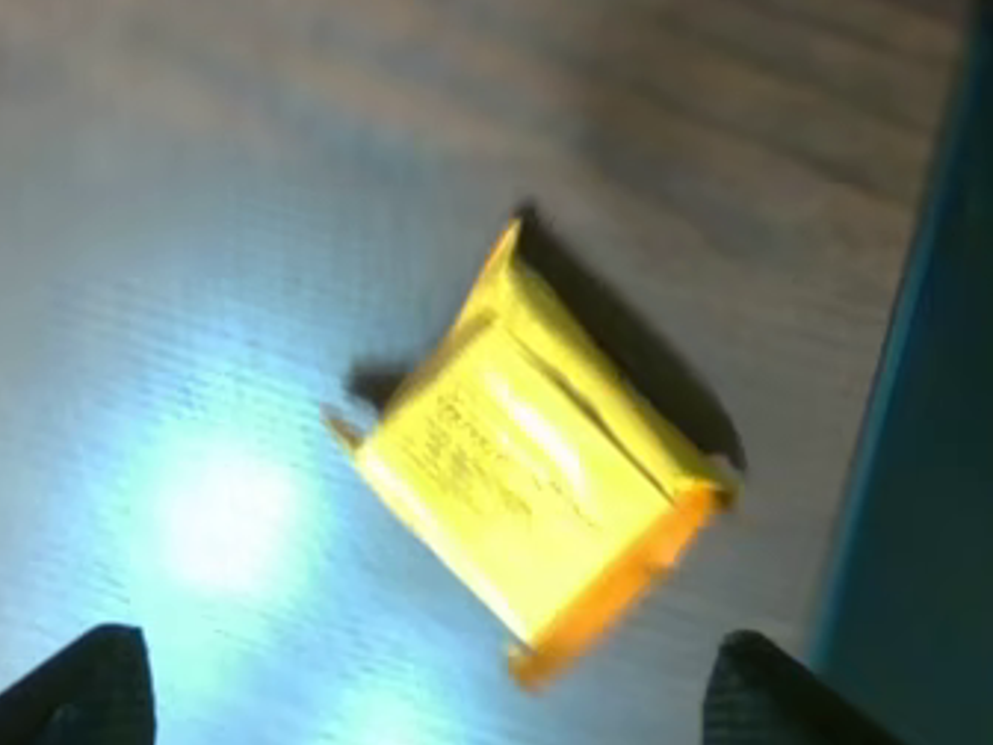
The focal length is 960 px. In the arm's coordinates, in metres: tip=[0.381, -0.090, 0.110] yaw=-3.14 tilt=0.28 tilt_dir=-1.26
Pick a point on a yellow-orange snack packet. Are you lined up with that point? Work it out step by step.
Yellow-orange snack packet: at (548, 456)
Going straight down, the gripper lands at: (457, 415)
Gap right in the image ≈ 0.018 m
Gap up in the image ≈ -0.007 m
Image right, in the arm's axes = (cos(yaw), sin(yaw)) = (cos(-3.14), sin(-3.14)) = (-1.000, -0.002)
Image up, in the arm's axes = (-sin(yaw), cos(yaw)) = (0.002, -1.000)
Move = gap right × image right + gap up × image up = 0.018 × (-1.000, -0.002) + (-0.007) × (0.002, -1.000) = (-0.018, 0.007) m
Goal = tip + move = (0.381, -0.090) + (-0.018, 0.007) = (0.363, -0.083) m
Length of the move = √((-0.018)² + 0.007²) = 0.019 m
Lined up (within 0.02 m)? 0.019 < 0.02, so yes
